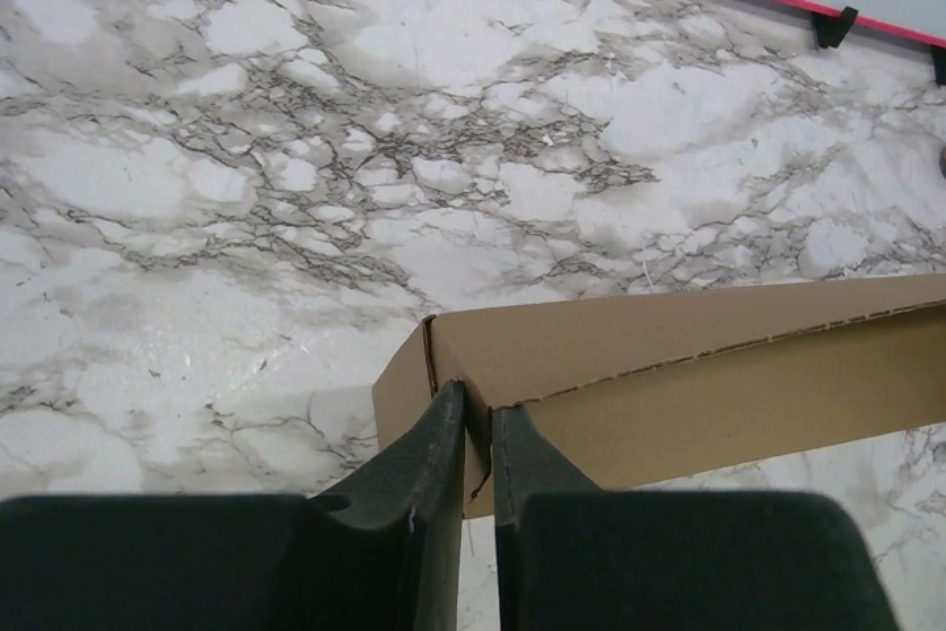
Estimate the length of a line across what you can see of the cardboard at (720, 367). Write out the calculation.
True size: about 6.3 cm
Edges: (712, 291), (731, 463)
Size in the image = sqrt((731 - 712)^2 + (463 - 291)^2) = 173 px
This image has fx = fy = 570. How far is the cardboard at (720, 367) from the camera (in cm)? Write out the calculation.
Depth = focal length * true size / size in the image = 570 * 6.3 / 173 = 20.8 cm
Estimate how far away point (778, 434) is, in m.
0.212
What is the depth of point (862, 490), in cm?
44.6
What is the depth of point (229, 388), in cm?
31.9
